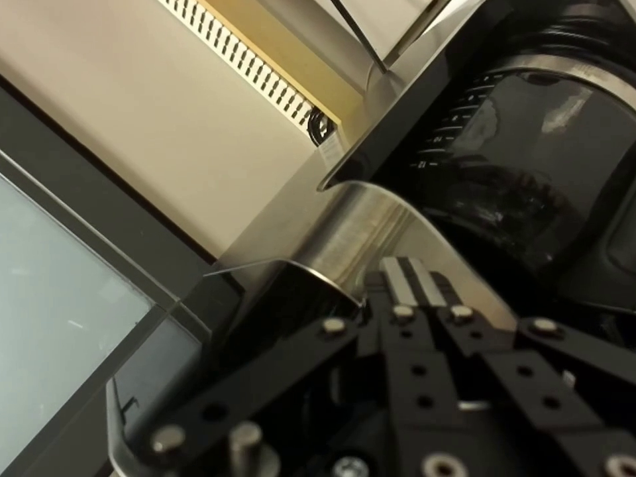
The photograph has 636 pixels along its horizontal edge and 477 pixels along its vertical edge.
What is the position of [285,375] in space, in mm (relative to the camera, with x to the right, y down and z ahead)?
(-7, 29, 101)

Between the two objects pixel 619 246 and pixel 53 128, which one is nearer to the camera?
pixel 619 246

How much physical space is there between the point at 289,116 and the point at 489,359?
1.845 ft

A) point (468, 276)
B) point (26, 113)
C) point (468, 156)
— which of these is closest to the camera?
point (468, 276)

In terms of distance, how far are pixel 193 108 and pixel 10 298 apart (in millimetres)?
302

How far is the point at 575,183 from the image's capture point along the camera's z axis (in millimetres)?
249

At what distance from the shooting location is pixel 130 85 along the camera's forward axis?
22.27 inches

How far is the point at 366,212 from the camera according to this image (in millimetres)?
189

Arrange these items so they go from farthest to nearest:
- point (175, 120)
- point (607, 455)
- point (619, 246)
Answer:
1. point (175, 120)
2. point (619, 246)
3. point (607, 455)

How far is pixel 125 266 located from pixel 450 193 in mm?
383

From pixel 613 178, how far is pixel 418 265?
151 millimetres

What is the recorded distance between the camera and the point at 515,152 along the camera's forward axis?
26.5cm

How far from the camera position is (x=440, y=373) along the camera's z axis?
0.097 metres

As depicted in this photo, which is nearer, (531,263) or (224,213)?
(531,263)

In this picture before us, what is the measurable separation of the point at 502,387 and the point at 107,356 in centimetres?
50.9

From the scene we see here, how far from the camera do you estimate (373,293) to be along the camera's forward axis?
156 millimetres

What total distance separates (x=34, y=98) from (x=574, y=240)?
0.536 m

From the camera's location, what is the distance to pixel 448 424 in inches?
3.22

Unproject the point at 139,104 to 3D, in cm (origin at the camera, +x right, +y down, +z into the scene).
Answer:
(-20.7, -15.6, 56.4)

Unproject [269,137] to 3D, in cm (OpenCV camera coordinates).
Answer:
(-6.2, -12.9, 61.8)

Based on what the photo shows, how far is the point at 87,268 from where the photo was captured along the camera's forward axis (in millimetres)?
569

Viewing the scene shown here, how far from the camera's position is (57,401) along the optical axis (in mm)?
546

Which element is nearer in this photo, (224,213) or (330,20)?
(224,213)
